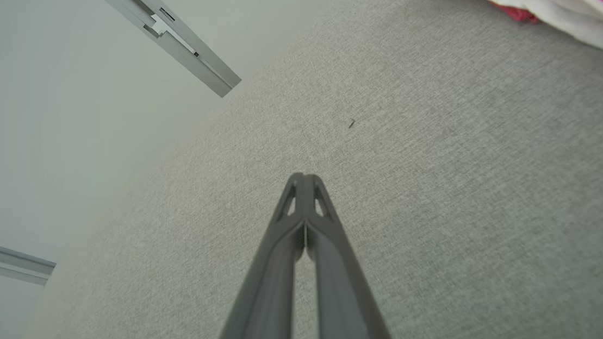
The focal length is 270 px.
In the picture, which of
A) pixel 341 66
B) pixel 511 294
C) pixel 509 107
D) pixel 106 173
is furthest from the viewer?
pixel 106 173

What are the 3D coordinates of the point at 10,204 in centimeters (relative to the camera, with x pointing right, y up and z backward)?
(-88.9, -10.9, -76.2)

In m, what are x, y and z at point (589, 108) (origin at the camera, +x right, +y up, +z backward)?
(0.129, 0.027, -0.116)

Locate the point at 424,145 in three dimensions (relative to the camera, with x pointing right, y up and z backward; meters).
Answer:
(0.071, 0.014, -0.157)

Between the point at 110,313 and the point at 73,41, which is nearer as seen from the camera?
the point at 110,313

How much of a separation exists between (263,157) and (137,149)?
0.683 metres

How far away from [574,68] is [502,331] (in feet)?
0.420

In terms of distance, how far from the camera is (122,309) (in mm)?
275

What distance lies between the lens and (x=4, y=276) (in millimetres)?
774

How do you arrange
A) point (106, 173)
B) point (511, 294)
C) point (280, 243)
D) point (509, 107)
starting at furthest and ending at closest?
point (106, 173), point (509, 107), point (511, 294), point (280, 243)

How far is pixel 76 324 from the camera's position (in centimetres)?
33.1

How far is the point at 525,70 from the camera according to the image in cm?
14.3

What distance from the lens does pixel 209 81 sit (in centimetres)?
69.2

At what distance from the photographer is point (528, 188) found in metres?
0.119

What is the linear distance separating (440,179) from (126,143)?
83.3 centimetres

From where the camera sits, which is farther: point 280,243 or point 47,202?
point 47,202

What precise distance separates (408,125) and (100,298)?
0.396 metres

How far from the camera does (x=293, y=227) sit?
0.077m

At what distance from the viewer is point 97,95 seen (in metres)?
0.652

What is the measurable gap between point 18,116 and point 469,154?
956mm

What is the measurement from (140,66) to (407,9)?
0.645m

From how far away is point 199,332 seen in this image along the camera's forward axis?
7.50 inches
